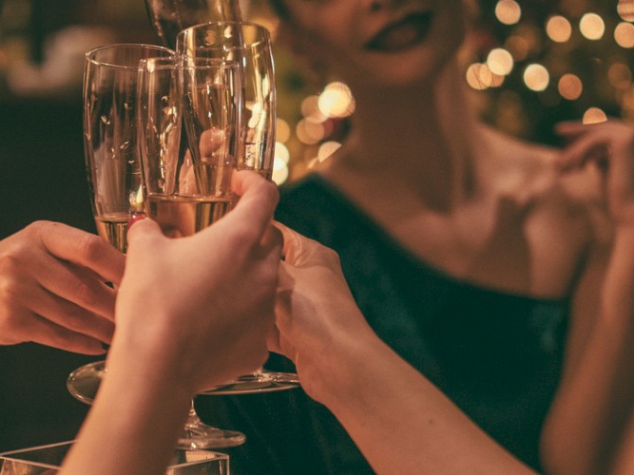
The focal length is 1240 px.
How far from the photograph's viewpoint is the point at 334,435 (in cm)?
135

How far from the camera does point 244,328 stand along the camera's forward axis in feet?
2.34

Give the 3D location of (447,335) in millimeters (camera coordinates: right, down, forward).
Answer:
(162, 123, 1561)

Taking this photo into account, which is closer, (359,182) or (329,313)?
(329,313)

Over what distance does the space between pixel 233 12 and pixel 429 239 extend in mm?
715

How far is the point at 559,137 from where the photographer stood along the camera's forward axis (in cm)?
196

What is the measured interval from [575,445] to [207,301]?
990mm

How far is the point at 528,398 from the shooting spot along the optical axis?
1.57 meters

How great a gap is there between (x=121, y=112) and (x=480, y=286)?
866 mm

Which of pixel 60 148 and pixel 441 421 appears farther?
pixel 60 148

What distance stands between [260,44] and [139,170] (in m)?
0.15

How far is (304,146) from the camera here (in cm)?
194

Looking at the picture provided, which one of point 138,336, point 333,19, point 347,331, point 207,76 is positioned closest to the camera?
point 138,336

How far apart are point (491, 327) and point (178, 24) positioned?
709 millimetres

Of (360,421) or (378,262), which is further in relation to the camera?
(378,262)

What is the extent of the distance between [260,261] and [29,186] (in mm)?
1032

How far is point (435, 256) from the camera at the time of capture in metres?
1.63

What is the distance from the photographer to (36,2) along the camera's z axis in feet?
10.6

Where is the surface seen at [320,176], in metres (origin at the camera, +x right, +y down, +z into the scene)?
(0.00, -0.08, 1.61)

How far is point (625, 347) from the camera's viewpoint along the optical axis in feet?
5.25

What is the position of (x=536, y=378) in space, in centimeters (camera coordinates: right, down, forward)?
(27, 18, 157)

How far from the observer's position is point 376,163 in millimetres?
1646

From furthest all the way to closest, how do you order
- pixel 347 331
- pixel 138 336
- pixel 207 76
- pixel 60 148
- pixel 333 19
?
pixel 60 148
pixel 333 19
pixel 347 331
pixel 207 76
pixel 138 336
